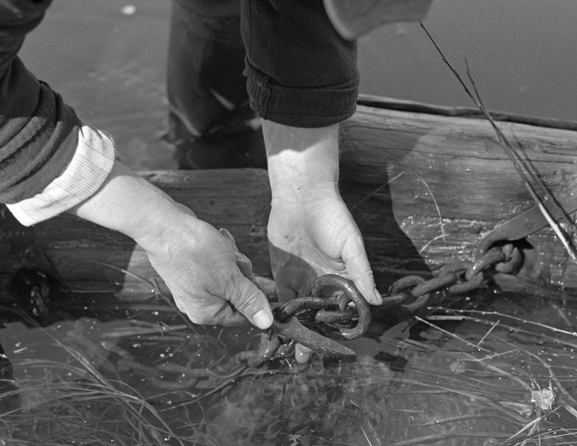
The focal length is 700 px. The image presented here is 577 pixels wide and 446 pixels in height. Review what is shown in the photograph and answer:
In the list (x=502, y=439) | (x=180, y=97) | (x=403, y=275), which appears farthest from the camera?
(x=180, y=97)

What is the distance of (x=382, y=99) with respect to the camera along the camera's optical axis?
9.99 ft

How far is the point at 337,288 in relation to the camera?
2.54 meters

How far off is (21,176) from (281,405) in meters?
1.33

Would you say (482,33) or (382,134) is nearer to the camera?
(382,134)

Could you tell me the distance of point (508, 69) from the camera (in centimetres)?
440

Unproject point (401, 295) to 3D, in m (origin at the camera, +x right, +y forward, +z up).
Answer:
(0.40, 2.49, -0.26)

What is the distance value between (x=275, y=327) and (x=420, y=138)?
3.18ft

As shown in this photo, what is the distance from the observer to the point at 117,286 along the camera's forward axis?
115 inches

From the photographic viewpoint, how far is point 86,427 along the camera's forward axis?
2.58 metres

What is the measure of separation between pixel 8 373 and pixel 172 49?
6.66ft

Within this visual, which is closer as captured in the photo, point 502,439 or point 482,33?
point 502,439

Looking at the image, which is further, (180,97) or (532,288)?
(180,97)

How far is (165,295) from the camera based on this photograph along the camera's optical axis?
293cm

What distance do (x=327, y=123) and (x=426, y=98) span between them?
2.05 m

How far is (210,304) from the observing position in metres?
2.22

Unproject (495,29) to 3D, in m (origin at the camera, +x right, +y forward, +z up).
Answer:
(1.37, 4.65, 1.28)

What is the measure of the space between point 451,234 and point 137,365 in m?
1.38

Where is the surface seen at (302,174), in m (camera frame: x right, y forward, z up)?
(0.05, 2.50, 0.17)

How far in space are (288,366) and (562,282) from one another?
3.88 ft

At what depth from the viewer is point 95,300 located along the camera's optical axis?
297cm

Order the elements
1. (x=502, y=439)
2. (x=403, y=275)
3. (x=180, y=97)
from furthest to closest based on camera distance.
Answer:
(x=180, y=97)
(x=403, y=275)
(x=502, y=439)

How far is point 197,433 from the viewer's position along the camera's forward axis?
8.46ft
